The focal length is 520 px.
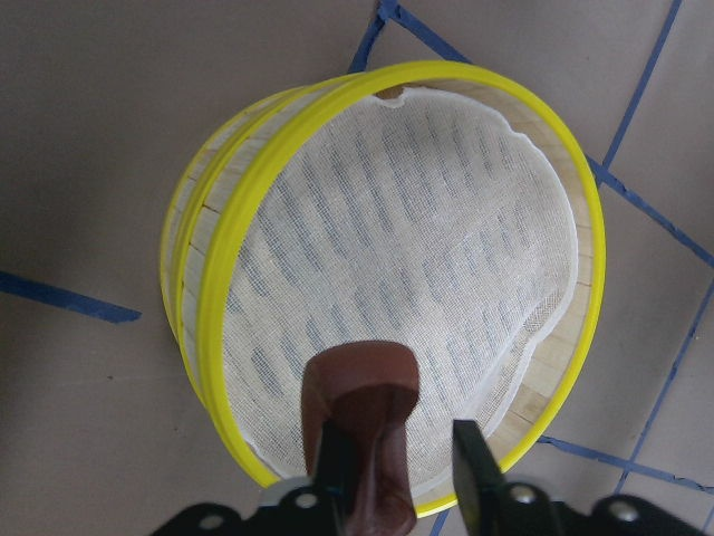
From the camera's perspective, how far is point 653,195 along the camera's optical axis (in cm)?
48.5

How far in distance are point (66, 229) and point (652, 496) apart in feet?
2.184

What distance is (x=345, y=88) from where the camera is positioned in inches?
7.89

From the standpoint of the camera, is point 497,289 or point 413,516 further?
point 497,289

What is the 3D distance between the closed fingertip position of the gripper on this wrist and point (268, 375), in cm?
10.4

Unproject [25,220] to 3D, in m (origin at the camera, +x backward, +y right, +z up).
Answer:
(-0.266, -0.173, 0.026)

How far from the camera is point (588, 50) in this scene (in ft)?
1.344

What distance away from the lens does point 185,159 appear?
0.965ft

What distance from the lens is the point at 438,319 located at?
0.290 metres

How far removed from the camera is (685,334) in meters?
0.562

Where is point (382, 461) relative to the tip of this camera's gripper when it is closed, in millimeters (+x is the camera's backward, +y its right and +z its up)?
(8, -6, 1)

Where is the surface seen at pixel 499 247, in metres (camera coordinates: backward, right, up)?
(-0.297, 0.080, 0.013)

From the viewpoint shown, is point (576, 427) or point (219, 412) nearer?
point (219, 412)

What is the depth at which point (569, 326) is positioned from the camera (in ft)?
0.986

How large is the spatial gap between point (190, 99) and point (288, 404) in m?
0.175

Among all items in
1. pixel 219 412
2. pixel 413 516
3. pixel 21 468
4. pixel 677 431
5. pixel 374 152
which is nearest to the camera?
pixel 413 516

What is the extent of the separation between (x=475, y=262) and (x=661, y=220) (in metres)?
0.307

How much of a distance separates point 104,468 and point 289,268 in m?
0.187

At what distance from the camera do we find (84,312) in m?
0.288

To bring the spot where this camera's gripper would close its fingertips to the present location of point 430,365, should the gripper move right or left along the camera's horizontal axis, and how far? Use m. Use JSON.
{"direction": "right", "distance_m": 0.027}

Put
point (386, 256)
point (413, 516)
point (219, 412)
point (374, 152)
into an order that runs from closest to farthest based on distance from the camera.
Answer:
point (413, 516), point (219, 412), point (374, 152), point (386, 256)

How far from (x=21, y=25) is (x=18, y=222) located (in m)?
0.096

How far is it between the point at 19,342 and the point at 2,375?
0.020m

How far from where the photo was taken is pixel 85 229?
11.01 inches

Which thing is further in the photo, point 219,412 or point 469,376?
point 469,376

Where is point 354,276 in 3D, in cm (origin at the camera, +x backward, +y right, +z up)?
(-26.0, -0.3, -0.3)

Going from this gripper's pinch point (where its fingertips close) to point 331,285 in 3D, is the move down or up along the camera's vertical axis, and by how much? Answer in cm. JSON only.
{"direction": "up", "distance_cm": 5.0}
